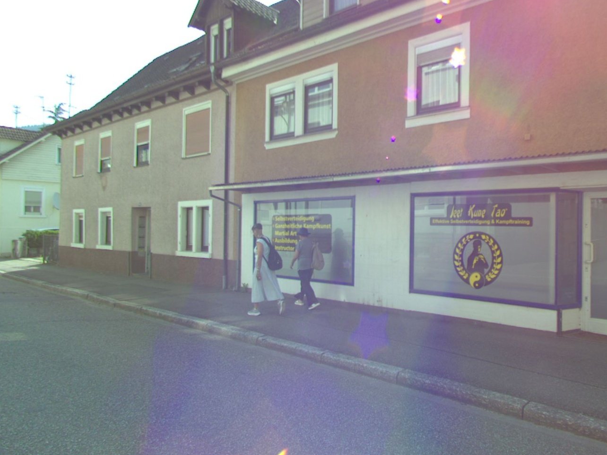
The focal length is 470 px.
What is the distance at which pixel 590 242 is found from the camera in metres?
6.50

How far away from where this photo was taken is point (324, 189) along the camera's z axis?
9.66m

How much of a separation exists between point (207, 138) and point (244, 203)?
8.25 feet

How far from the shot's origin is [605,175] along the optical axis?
19.4 ft

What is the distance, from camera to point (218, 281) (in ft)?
40.9

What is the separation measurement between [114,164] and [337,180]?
11.4 m

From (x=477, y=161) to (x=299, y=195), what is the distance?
4138mm

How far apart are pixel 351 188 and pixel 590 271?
173 inches

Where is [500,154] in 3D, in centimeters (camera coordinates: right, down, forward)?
(304, -110, 695)

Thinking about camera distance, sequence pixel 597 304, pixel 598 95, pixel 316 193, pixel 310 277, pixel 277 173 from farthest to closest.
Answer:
1. pixel 277 173
2. pixel 316 193
3. pixel 310 277
4. pixel 597 304
5. pixel 598 95

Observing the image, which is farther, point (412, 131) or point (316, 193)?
point (316, 193)

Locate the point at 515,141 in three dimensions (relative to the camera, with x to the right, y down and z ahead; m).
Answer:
(3.19, -1.26, 6.77)

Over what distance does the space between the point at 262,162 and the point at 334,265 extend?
3.21 meters

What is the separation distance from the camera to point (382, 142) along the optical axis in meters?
8.66

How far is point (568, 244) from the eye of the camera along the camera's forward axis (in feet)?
21.7

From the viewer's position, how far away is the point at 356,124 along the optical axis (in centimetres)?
909

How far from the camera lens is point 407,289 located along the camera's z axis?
821cm

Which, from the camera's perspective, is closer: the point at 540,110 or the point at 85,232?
the point at 540,110

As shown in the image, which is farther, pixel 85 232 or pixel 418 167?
pixel 85 232

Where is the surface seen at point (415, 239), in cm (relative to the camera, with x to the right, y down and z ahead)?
(198, 21, 813)

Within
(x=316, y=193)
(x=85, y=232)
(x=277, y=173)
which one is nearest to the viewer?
(x=316, y=193)

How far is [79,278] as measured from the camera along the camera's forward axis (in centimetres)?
1659

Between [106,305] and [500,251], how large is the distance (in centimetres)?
894
